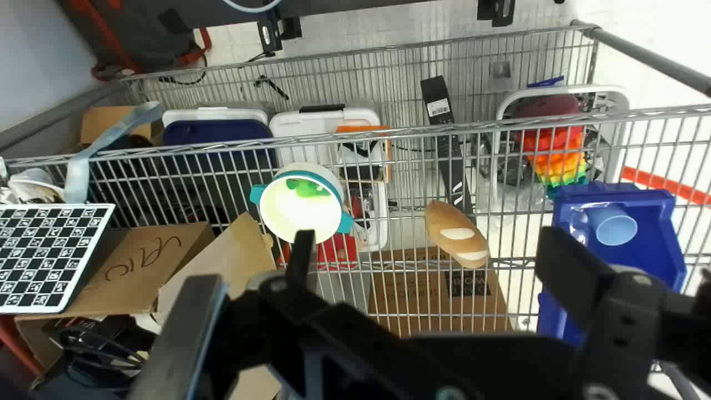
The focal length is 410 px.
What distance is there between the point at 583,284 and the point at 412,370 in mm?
83

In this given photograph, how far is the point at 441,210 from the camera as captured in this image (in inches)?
24.92

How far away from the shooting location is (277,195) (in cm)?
63.8

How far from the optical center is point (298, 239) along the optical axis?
0.142m

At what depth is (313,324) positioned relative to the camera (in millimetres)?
89

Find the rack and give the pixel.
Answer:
(411,131)

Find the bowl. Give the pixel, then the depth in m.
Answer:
(294, 219), 0.663 m

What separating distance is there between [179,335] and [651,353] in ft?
0.328

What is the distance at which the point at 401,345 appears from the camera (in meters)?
0.083

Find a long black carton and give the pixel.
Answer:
(447, 155)

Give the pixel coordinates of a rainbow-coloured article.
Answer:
[555,161]

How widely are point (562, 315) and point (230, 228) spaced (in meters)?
0.516

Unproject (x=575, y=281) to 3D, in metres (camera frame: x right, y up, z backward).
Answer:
(0.071, -0.026, -0.133)

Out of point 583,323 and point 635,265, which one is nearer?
point 583,323

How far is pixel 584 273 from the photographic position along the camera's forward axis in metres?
0.128

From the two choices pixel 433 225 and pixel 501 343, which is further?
pixel 433 225

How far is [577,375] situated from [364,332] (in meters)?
0.041

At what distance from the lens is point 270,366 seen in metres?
0.113

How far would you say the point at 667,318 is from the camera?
11.1 cm

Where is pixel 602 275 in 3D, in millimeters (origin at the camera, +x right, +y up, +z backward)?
(75, -23, -125)

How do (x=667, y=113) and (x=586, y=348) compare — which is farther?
(x=667, y=113)
